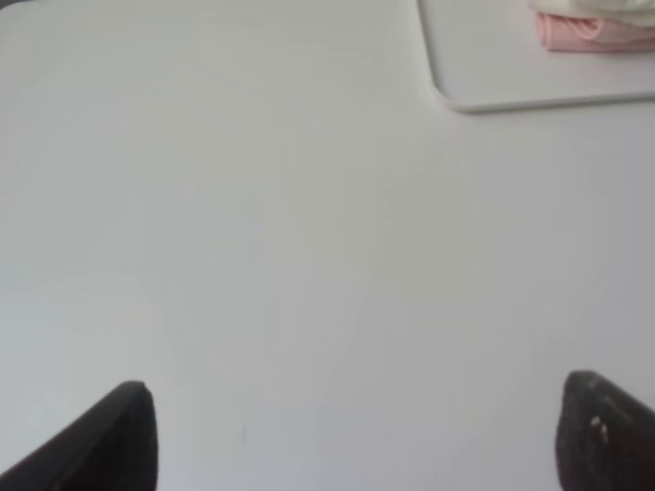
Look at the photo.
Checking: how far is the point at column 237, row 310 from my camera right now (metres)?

0.452 metres

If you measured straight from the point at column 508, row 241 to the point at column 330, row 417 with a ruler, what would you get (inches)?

7.5 inches

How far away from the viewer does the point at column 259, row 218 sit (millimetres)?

494 millimetres

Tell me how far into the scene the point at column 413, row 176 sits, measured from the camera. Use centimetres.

51.1 centimetres

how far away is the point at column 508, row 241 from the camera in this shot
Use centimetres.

47.5 centimetres

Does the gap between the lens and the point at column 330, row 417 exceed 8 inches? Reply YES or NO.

YES

